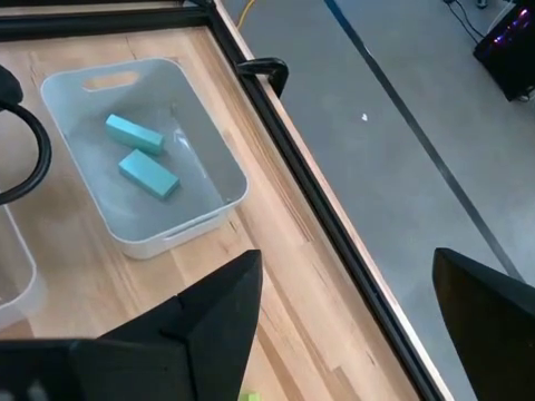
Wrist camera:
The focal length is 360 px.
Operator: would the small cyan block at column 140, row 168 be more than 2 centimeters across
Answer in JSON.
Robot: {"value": true}
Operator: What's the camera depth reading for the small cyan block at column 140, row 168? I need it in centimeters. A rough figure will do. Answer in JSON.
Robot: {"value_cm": 41}
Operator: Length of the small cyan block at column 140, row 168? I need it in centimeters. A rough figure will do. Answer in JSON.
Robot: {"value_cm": 6}
